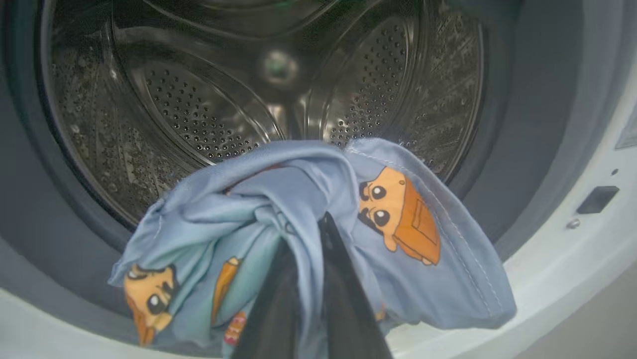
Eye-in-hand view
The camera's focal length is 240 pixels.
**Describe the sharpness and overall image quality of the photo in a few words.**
Soft, hazy and slightly blurry

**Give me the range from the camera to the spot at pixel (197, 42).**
about 13.5 inches

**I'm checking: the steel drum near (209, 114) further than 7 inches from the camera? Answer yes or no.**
yes

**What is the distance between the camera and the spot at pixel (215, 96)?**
about 15.4 inches

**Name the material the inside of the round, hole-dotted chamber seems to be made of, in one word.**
Metal

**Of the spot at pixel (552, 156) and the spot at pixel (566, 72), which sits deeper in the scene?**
the spot at pixel (552, 156)

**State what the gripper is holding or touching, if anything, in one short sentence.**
The gripper is holding a light blue cloth printed with orange cartoon characters.

